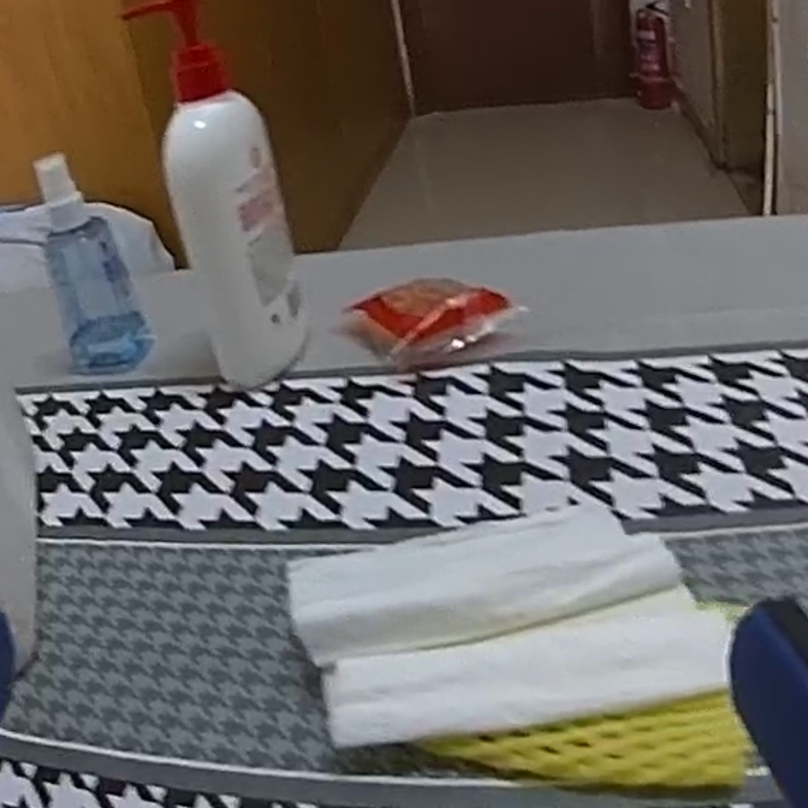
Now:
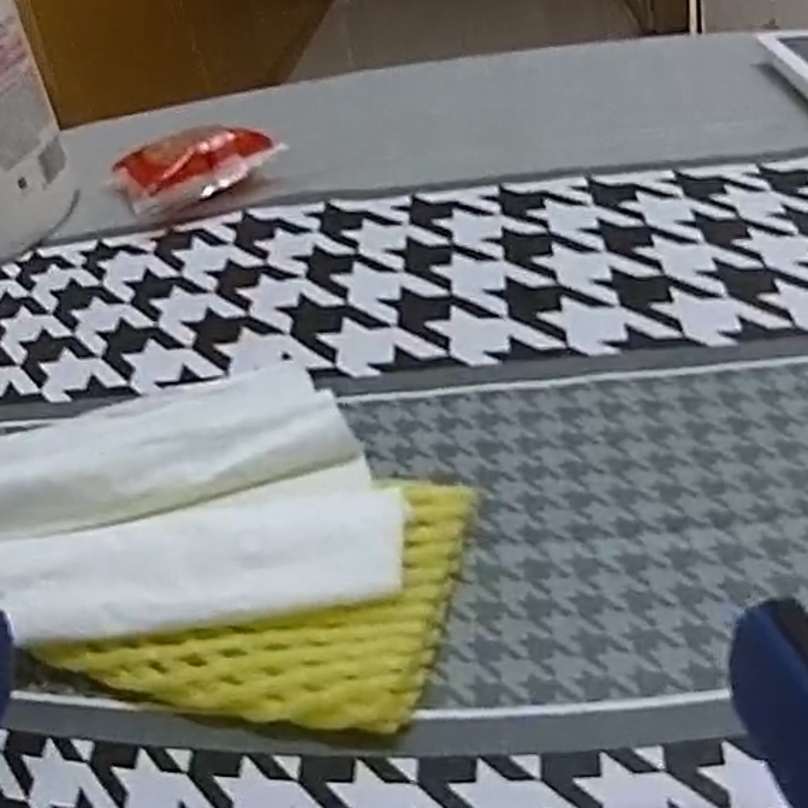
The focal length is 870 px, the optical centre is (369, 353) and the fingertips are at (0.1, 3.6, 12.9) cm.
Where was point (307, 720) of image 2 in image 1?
[676, 781]
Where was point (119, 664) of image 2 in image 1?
[511, 750]
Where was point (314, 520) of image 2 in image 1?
[664, 633]
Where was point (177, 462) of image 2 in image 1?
[543, 589]
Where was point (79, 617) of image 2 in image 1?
[482, 714]
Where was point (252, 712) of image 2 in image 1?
[630, 779]
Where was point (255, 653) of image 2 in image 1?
[629, 734]
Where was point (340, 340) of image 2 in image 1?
[612, 487]
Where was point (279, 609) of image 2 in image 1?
[650, 700]
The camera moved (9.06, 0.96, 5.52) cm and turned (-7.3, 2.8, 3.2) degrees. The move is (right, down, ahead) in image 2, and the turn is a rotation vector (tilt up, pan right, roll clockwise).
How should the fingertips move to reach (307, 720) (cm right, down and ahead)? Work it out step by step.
Match in image 1: (676, 781)
Lens distortion: too large to triangulate
Estimated depth ≈ 16.6 cm
Right of the camera ≈ -1.3 cm
Down from the camera ≈ 7.5 cm
From the fingertips = (right, down, depth) - fingertips = (-1.3, 7.5, 16.6) - (0.1, 3.6, 12.9) = (-1.4, 3.9, 3.7) cm
Would closing now pinch that exact spot? no
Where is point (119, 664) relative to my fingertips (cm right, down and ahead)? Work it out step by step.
Match in image 1: (511, 750)
Lens distortion: too large to triangulate
Estimated depth ≈ 18.0 cm
Right of the camera ≈ -5.6 cm
Down from the camera ≈ 6.9 cm
From the fingertips = (right, down, depth) - fingertips = (-5.6, 6.9, 18.0) - (0.1, 3.6, 12.9) = (-5.7, 3.3, 5.1) cm
Would closing now pinch that exact spot? no
